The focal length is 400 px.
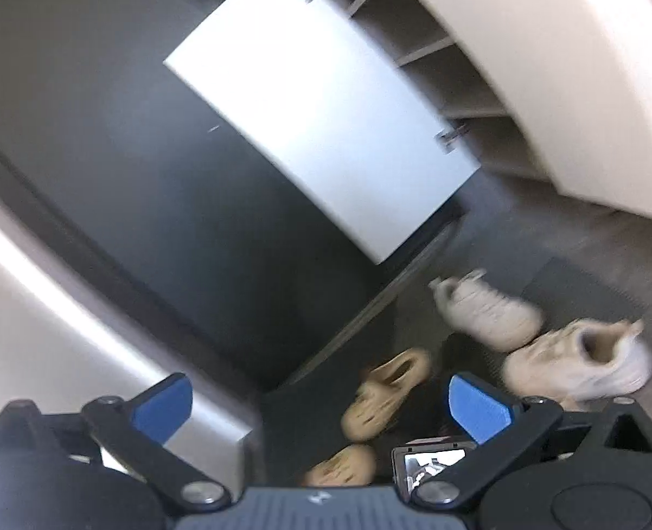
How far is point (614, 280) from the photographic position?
2.181 feet

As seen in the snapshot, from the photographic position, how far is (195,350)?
3.993 feet

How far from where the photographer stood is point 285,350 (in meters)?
1.362

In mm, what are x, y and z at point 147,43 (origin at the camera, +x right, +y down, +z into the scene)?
(-536, -677, 1003)

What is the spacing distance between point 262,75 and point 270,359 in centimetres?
91.7

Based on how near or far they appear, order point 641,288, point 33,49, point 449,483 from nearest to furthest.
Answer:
point 449,483 < point 641,288 < point 33,49

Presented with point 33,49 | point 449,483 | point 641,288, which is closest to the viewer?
point 449,483

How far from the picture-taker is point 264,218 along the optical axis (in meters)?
1.221

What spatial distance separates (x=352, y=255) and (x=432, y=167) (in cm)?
39.5

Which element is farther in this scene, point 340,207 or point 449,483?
point 340,207

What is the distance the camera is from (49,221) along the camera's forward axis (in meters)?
1.056

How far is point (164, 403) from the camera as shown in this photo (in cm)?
10.4

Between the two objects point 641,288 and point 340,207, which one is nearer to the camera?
point 641,288

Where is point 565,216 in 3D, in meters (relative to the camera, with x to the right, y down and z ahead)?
(0.610, -0.131, 0.897)

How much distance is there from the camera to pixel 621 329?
0.487m

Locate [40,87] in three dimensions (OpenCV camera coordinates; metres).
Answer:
(-0.915, -0.587, 0.968)

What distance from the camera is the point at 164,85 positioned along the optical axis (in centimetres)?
105.6

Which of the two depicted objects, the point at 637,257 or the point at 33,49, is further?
the point at 33,49

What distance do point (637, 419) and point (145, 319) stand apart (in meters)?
1.236

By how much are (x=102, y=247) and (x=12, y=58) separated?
0.770m

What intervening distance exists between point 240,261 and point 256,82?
22.10 inches

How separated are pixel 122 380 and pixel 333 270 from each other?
0.735 metres

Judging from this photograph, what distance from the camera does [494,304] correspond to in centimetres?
79.3
